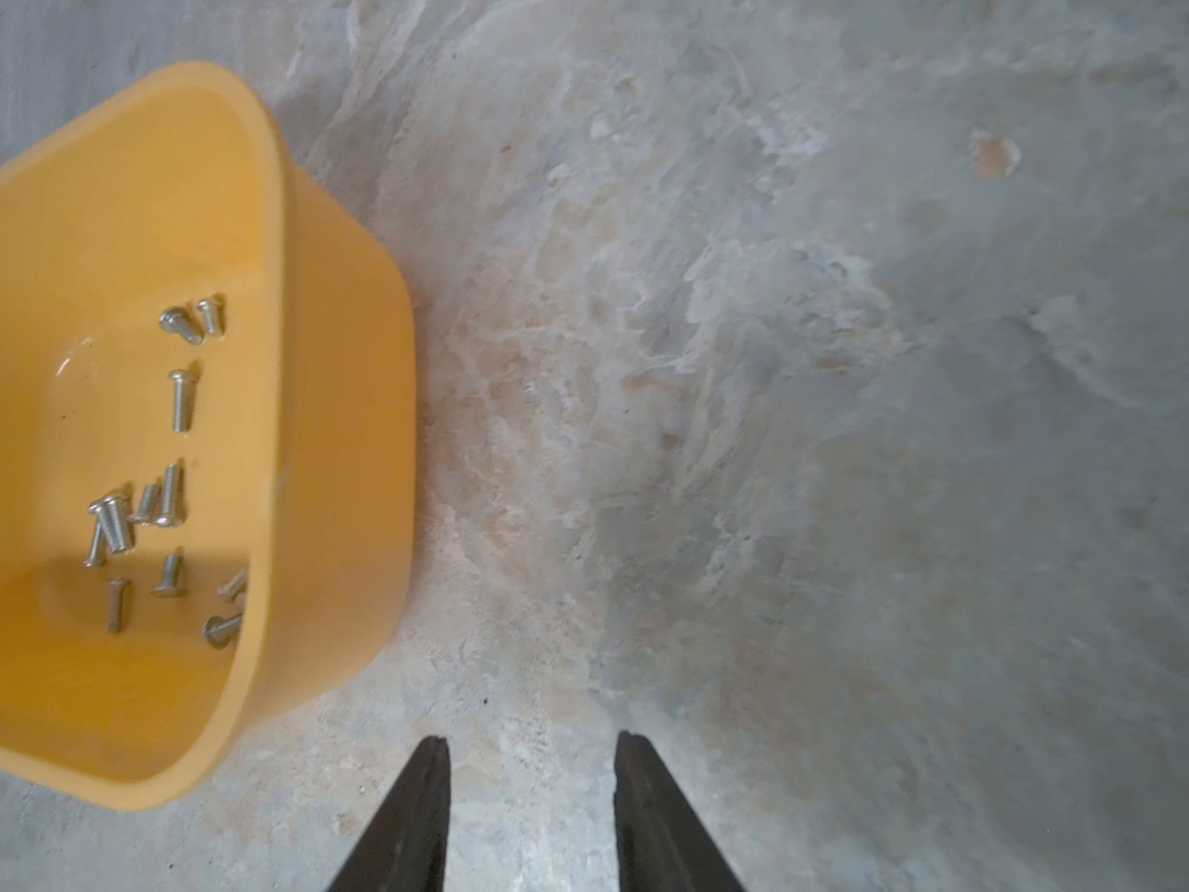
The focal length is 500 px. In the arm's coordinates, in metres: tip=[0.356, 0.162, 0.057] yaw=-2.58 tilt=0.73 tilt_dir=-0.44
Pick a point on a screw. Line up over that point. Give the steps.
Screw: at (178, 323)
Going straight down, the gripper lands at: (604, 696)
Gap right in the image ≈ -0.178 m
Gap up in the image ≈ 0.121 m
Image right, in the arm's axes = (cos(yaw), sin(yaw)) = (cos(-2.58), sin(-2.58)) = (-0.846, -0.533)
Image up, in the arm's axes = (-sin(yaw), cos(yaw)) = (0.533, -0.846)
Move = gap right * image right + gap up * image up = -0.178 * (-0.846, -0.533) + 0.121 * (0.533, -0.846) = (0.215, -0.007) m
Goal = tip + move = (0.356, 0.162) + (0.215, -0.007) = (0.571, 0.155) m
Length of the move = sqrt(0.215^2 + (-0.007)^2) = 0.215 m
Lined up already (within 0.02 m)? 0.215 >= 0.02, so no
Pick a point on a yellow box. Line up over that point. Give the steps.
Yellow box: at (10, 388)
Going straight down, the gripper lands at: (604, 696)
Gap right in the image ≈ -0.281 m
Gap up in the image ≈ 0.104 m
Image right, in the arm's axes = (cos(yaw), sin(yaw)) = (cos(-2.58), sin(-2.58)) = (-0.846, -0.533)
Image up, in the arm's axes = (-sin(yaw), cos(yaw)) = (0.533, -0.846)
Move = gap right * image right + gap up * image up = -0.281 * (-0.846, -0.533) + 0.104 * (0.533, -0.846) = (0.293, 0.062) m
Goal = tip + move = (0.356, 0.162) + (0.293, 0.062) = (0.649, 0.224) m
Length of the move = sqrt(0.293^2 + 0.062^2) = 0.299 m
Lined up already (within 0.02 m)? 0.299 >= 0.02, so no
